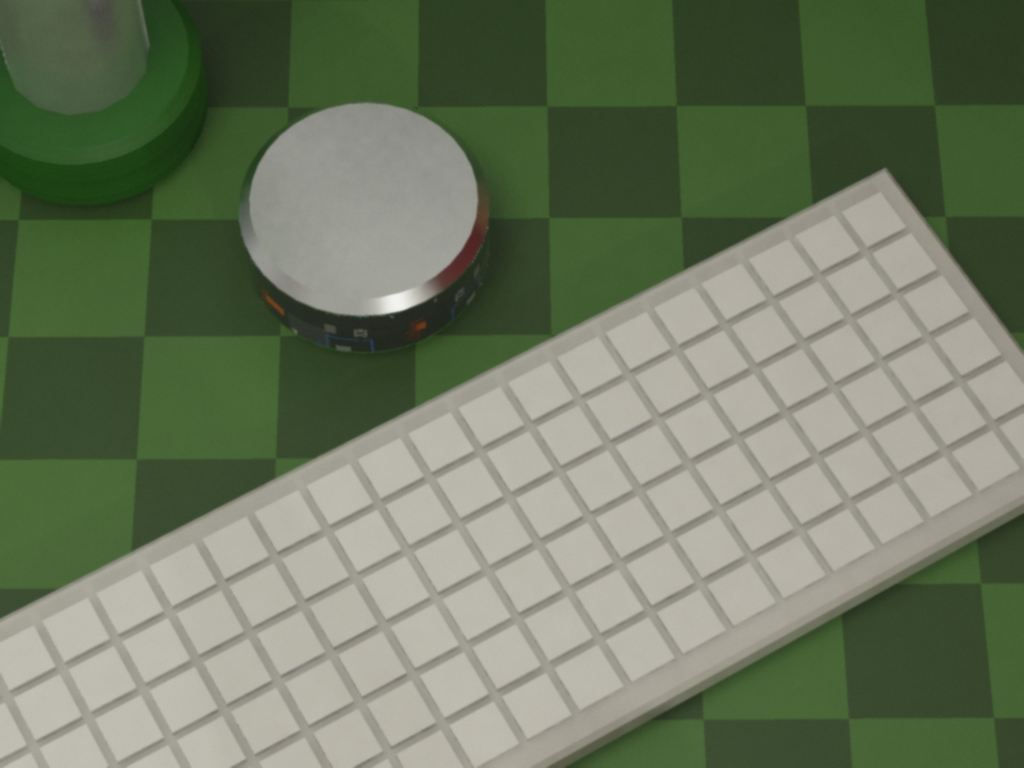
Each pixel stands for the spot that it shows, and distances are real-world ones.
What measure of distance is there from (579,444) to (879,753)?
139 mm

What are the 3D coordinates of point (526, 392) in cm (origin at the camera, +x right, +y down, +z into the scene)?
(0.5, 0.3, 88.0)

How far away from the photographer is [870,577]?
85.4cm

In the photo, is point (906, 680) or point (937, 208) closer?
point (906, 680)

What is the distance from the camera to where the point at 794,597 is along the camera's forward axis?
2.791ft

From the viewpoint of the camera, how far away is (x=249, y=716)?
82.8cm

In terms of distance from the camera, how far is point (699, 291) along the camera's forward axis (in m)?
0.90

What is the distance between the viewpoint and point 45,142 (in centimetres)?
90.2

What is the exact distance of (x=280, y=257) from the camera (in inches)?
34.73

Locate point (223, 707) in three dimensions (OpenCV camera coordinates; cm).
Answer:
(-9.1, 10.2, 83.2)

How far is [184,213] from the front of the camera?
930 millimetres

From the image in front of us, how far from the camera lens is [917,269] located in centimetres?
90.3

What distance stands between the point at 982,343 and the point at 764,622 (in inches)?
4.97

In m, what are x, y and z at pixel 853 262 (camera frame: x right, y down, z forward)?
(0.117, -0.042, 0.907)

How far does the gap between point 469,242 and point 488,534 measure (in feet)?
0.33

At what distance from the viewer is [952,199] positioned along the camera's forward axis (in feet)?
3.07

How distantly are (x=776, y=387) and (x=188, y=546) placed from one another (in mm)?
201

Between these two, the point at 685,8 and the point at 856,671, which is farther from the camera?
the point at 685,8

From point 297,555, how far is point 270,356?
84 mm

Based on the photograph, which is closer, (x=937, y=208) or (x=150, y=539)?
(x=150, y=539)

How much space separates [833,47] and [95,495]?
1.026 ft
